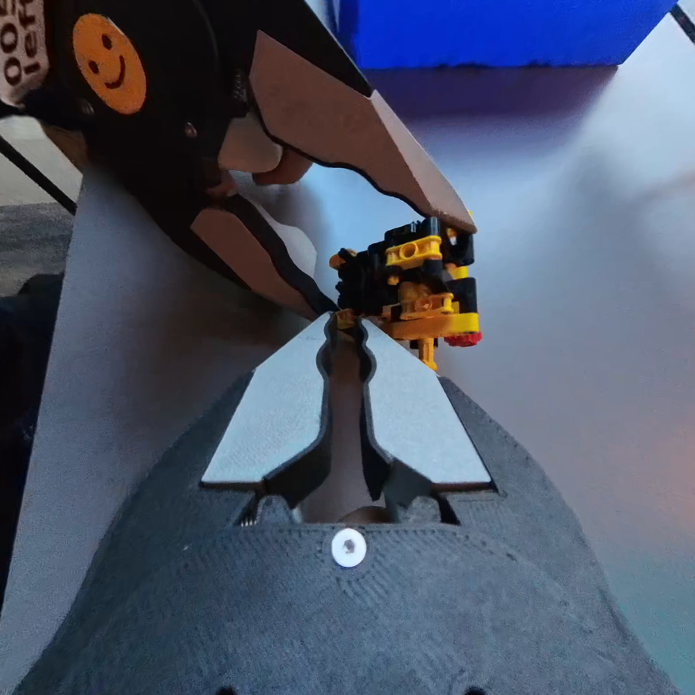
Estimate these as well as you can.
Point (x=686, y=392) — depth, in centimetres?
18.5
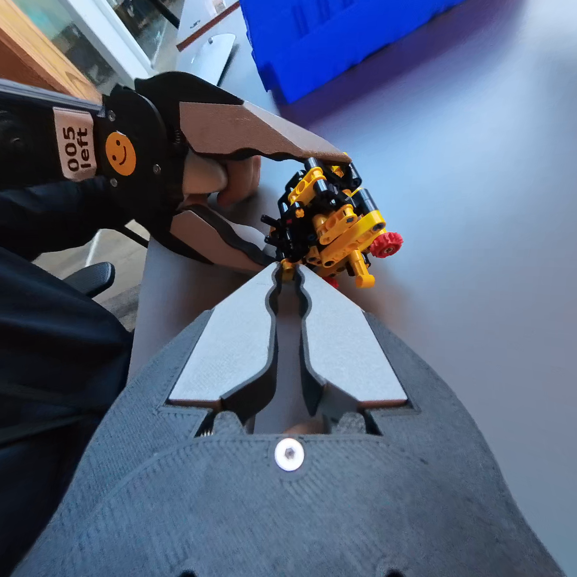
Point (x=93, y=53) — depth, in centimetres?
326.7
